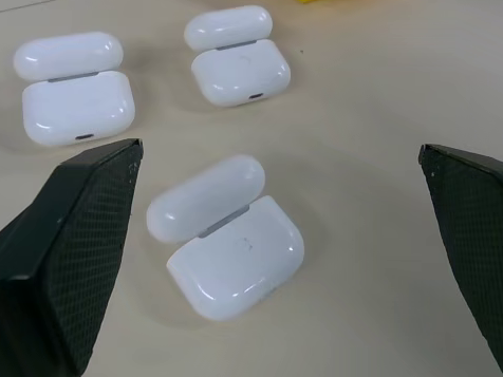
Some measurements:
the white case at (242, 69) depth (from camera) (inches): 8.9
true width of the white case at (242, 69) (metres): 0.049
